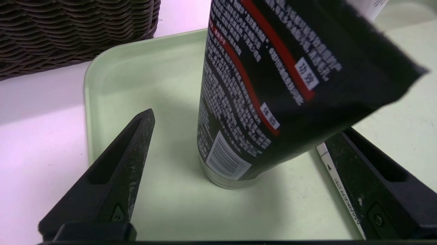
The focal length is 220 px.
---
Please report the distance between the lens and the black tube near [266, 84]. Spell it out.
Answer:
Six centimetres.
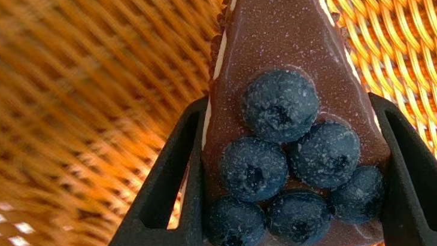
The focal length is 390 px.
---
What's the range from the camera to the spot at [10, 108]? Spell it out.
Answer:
Thirteen centimetres.
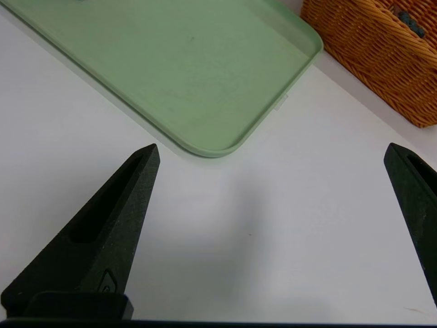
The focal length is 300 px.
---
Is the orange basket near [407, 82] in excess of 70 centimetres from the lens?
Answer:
No.
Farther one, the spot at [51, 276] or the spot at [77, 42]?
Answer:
The spot at [77, 42].
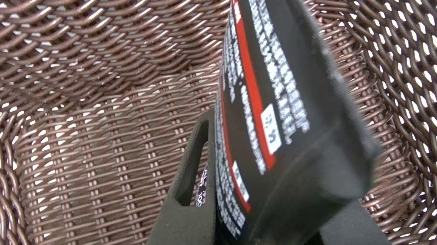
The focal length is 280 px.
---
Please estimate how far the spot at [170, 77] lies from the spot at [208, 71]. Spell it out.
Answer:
Three centimetres.
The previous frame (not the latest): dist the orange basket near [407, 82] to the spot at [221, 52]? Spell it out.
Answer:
Twenty-two centimetres.
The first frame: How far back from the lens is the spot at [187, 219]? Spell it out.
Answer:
Fourteen centimetres.
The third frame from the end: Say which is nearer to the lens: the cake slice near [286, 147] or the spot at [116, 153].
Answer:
The cake slice near [286, 147].
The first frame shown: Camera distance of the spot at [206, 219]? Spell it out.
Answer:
Fourteen centimetres.
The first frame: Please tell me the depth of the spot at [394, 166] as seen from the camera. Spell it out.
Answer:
Eight centimetres.
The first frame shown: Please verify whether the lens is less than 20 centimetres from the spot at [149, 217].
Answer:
Yes.
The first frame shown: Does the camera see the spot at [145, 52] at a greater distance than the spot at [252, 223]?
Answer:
Yes.
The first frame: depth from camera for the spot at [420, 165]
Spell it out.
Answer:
Sixteen centimetres.
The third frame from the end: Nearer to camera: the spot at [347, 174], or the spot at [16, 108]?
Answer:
The spot at [347, 174].
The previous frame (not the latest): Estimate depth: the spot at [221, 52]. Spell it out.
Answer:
Thirty centimetres.
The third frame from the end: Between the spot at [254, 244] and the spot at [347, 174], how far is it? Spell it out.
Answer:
Three centimetres.
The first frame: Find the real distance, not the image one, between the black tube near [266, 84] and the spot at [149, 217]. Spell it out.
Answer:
Twelve centimetres.
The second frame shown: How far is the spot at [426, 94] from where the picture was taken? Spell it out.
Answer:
Seventeen centimetres.
